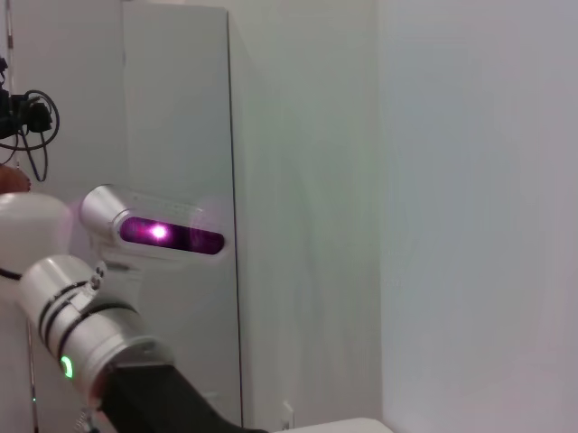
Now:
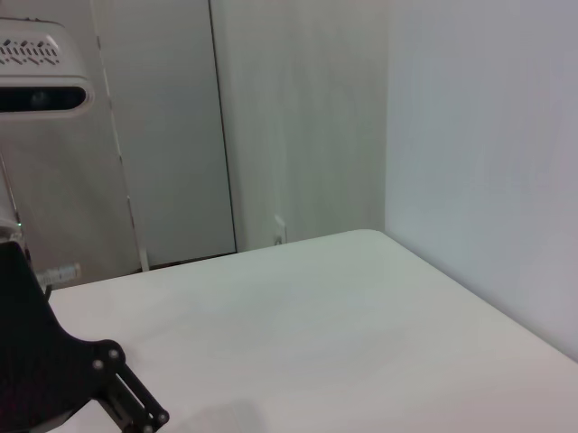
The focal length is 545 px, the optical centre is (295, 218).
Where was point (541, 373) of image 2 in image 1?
out of view
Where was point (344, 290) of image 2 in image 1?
out of view
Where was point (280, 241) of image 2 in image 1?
[287, 426]
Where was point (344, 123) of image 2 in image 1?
[349, 312]
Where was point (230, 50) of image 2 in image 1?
[251, 241]
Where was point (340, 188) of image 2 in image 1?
[345, 375]
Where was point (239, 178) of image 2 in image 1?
[251, 359]
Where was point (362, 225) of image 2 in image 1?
[367, 413]
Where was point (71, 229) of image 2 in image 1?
[81, 406]
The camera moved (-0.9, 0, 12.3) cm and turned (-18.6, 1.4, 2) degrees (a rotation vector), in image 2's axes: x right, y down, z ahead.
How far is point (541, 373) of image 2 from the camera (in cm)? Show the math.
Match in image 1: out of view, so can't triangulate
Depth: about 48.7 cm
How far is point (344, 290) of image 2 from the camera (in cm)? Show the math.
Match in image 1: out of view, so can't triangulate
Depth: about 63.6 cm
